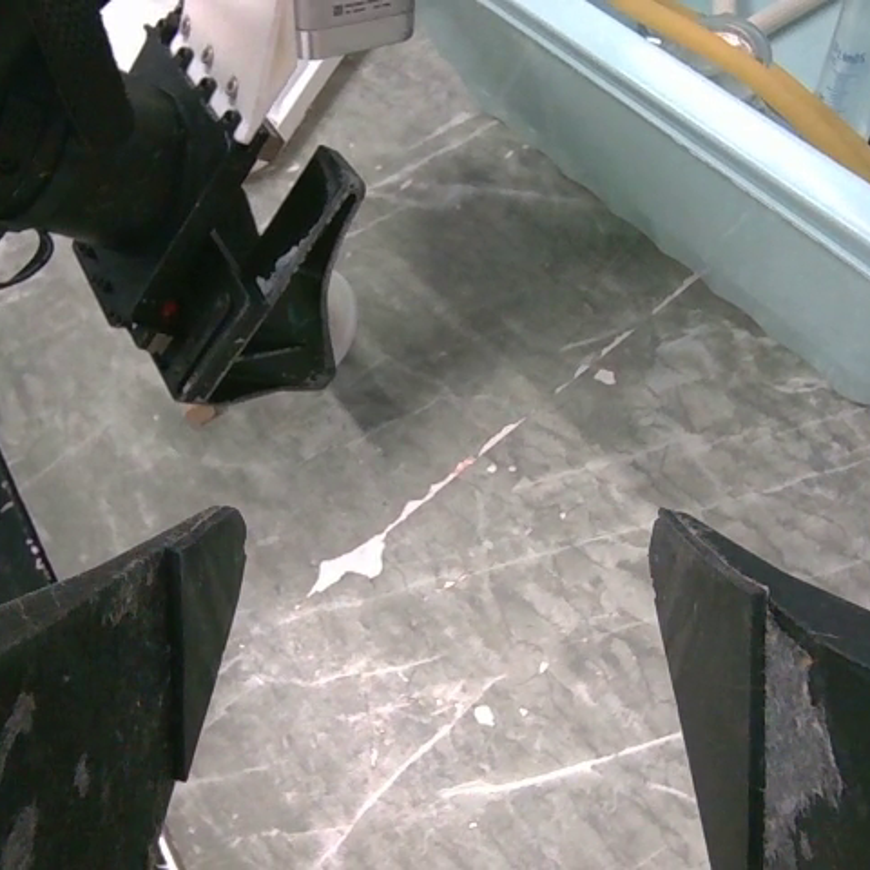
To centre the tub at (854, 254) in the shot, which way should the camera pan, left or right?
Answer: right
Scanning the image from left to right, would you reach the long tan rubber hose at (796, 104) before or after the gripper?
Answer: after
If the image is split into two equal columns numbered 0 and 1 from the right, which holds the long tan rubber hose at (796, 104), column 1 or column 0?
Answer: column 0
